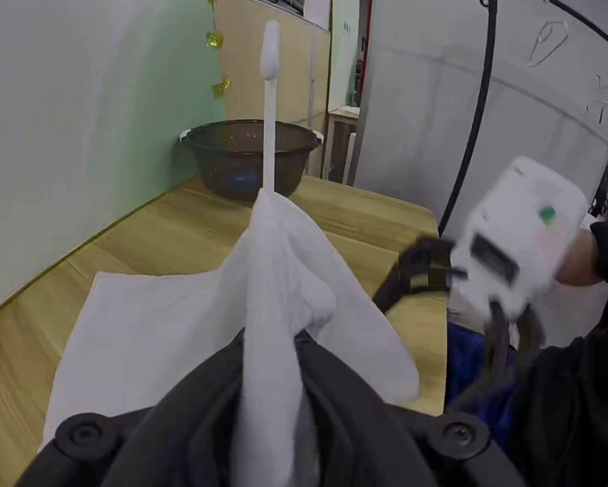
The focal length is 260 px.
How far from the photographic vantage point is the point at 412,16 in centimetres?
63.9

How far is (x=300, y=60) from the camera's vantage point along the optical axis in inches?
50.91

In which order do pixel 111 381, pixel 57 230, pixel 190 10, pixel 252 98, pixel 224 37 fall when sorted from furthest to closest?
pixel 252 98 → pixel 224 37 → pixel 190 10 → pixel 57 230 → pixel 111 381

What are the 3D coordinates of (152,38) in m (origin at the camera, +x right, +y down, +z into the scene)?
(-0.373, -0.521, 0.435)

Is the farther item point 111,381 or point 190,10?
point 190,10

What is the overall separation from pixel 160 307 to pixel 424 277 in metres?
0.350

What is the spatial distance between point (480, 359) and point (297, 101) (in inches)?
60.64

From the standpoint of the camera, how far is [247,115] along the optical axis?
96.4 centimetres

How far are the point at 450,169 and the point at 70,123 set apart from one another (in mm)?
1212

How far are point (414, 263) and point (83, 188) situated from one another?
608 mm

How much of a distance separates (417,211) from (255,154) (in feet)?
1.599

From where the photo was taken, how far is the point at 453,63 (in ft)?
2.264

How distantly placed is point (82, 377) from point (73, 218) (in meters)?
0.354

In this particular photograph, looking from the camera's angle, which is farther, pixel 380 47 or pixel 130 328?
pixel 380 47

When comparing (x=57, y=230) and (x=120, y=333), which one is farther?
(x=57, y=230)

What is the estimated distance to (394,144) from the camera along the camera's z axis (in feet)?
3.116

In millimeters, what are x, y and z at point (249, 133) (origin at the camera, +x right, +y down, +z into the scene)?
(-177, -372, 805)

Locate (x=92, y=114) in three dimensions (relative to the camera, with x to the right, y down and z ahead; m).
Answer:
(-0.441, -0.270, 0.373)

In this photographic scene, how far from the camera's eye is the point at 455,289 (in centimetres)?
18.5

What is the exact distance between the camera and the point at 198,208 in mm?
605

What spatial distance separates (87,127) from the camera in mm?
371

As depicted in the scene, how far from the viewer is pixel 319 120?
6.135 feet

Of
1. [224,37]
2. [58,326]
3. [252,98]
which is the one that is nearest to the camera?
[58,326]
